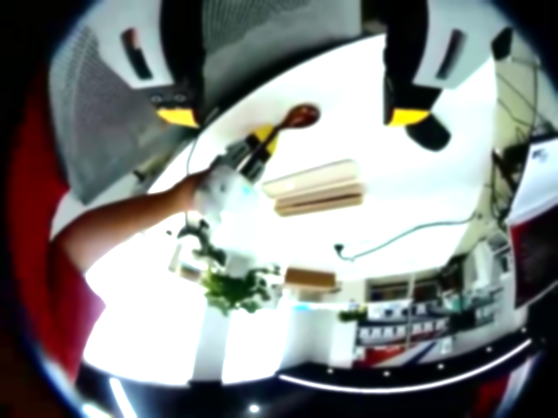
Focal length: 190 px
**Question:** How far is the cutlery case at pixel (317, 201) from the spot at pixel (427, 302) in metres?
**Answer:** about 6.29 metres

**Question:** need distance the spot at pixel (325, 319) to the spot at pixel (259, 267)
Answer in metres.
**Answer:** about 5.57 metres

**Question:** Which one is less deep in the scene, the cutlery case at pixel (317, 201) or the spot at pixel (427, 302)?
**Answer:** the cutlery case at pixel (317, 201)

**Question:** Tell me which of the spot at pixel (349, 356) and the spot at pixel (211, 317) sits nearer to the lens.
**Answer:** the spot at pixel (211, 317)

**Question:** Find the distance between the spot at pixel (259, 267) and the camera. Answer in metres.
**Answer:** about 1.18 metres

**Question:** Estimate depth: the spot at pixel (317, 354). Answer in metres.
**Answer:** about 4.74 metres

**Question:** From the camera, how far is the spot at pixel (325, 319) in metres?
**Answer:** about 5.31 metres

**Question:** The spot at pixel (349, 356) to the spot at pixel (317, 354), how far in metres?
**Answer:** about 1.12 metres

